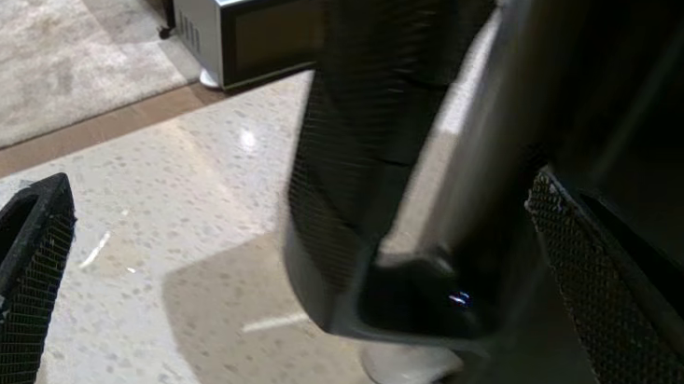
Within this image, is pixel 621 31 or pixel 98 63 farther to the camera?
pixel 98 63

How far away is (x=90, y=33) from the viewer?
6.002ft

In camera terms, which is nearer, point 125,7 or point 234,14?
point 234,14

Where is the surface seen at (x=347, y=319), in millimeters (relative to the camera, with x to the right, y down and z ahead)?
(1, 28, 133)

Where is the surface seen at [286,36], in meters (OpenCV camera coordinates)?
(-0.155, -0.428, 1.681)

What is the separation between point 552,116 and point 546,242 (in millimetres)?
24

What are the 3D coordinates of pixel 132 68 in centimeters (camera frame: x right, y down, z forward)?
(-61.8, -36.6, 172.7)

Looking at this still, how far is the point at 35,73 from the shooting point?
1.670 meters

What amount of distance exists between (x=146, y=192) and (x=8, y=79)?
5.436 feet

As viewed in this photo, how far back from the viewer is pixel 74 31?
1.830 m

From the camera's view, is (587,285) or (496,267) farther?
(496,267)

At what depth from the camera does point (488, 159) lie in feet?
0.449

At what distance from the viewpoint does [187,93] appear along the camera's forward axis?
5.479ft

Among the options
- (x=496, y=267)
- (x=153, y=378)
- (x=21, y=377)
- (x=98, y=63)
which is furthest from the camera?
(x=98, y=63)

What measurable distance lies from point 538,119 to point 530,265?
37 millimetres

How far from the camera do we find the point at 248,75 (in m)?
1.669

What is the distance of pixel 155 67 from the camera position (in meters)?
1.739

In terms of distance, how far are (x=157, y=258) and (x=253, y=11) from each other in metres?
1.414

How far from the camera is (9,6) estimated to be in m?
1.911

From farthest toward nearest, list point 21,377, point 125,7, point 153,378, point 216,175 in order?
point 125,7, point 216,175, point 153,378, point 21,377

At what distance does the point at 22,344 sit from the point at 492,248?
0.335ft

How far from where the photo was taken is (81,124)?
5.043 feet

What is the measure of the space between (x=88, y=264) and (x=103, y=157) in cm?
6.4
